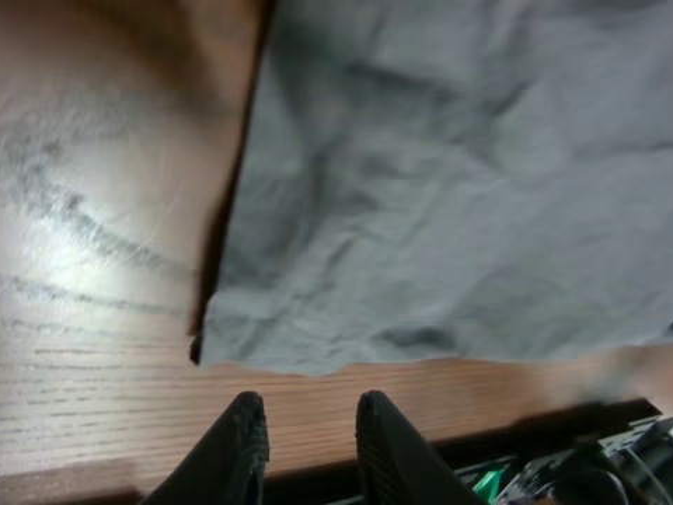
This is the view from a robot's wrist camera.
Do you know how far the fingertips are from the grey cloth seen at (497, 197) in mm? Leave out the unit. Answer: 142
